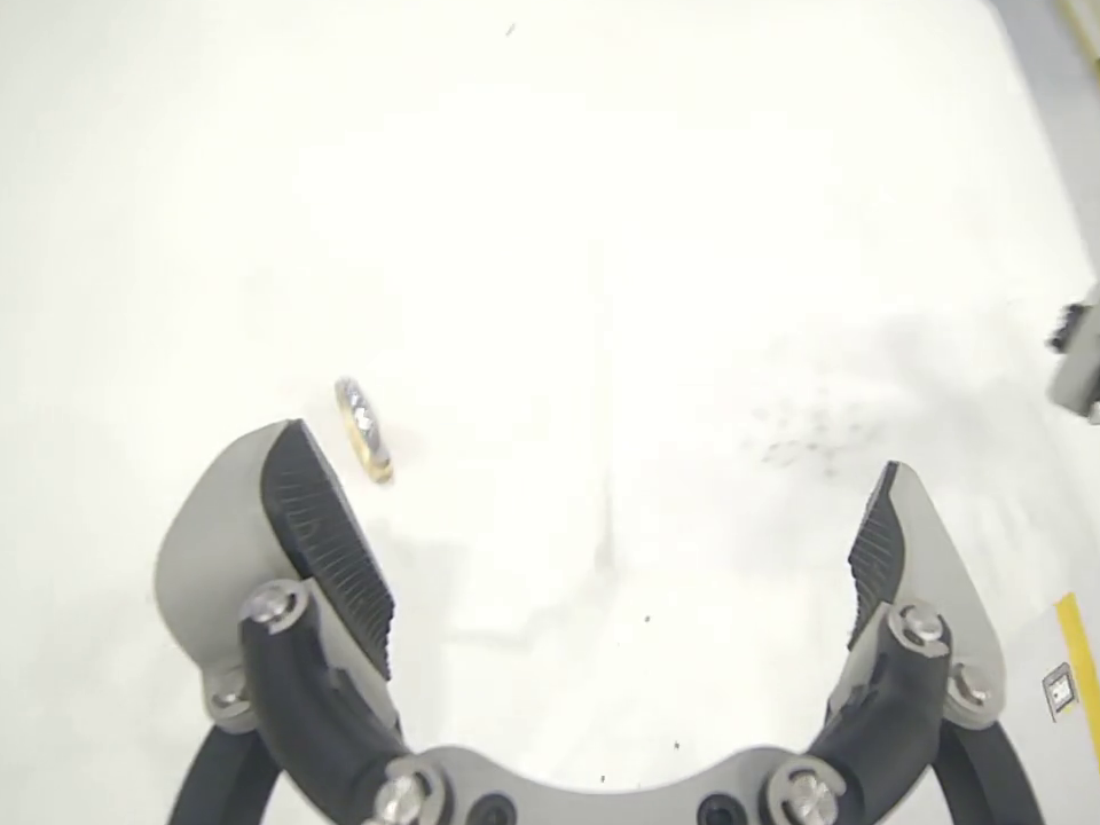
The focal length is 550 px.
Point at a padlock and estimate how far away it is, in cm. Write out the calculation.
Pixel: (362, 431)
Opposite edges: (346, 375), (382, 484)
Apparent size = sqrt((382 - 346)**2 + (484 - 375)**2) = 115 px
True size ~ 5.3 cm
Distance from the camera = focal length * true size / apparent size = 550 * 5.3 / 115 = 25.3 cm
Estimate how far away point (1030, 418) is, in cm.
46.9
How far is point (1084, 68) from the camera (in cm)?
202.8
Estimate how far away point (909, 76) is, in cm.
46.4
